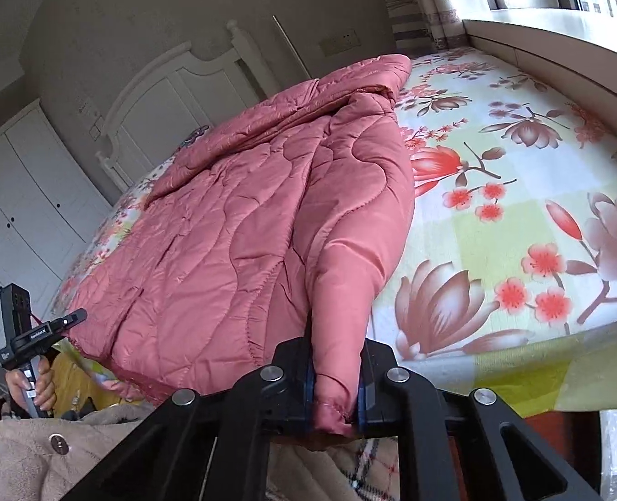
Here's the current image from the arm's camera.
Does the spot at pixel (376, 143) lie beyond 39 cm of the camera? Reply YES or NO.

NO

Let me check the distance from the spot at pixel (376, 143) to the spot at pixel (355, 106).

Around 10.5 cm, point to point.

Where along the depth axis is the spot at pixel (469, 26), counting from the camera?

Approximately 36.3 cm.

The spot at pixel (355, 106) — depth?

Roughly 28.3 cm from the viewpoint.

